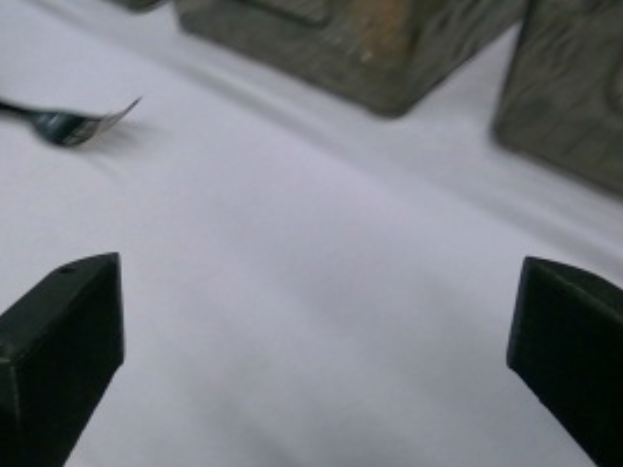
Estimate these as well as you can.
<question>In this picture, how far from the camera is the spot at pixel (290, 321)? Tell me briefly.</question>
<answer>The spot at pixel (290, 321) sits 15.7 centimeters from the camera.</answer>
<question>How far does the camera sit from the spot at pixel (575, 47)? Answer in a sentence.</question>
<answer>In this image, the depth of the spot at pixel (575, 47) is roughly 16.3 centimeters.</answer>
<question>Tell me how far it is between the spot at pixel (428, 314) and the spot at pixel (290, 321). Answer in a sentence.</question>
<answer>The spot at pixel (428, 314) and the spot at pixel (290, 321) are 4.2 centimeters apart.</answer>
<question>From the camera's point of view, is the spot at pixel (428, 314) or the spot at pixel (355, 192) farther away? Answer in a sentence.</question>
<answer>Ranking the spot at pixel (355, 192) and the spot at pixel (428, 314) by depth, the farther comes out as the spot at pixel (355, 192).</answer>
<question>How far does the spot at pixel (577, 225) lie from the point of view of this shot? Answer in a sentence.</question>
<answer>In this image, the depth of the spot at pixel (577, 225) is roughly 17.6 centimeters.</answer>
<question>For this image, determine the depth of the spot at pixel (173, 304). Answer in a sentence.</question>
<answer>Looking through the camera, the spot at pixel (173, 304) is about 16.2 centimeters away.</answer>
